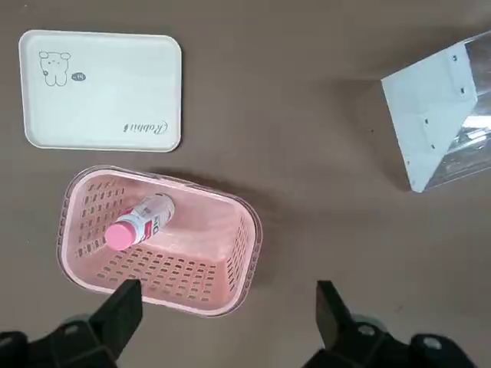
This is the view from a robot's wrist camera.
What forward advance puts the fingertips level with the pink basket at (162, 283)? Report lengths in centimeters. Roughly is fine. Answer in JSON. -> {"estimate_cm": 34}
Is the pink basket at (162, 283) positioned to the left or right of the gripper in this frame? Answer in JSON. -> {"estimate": "left"}
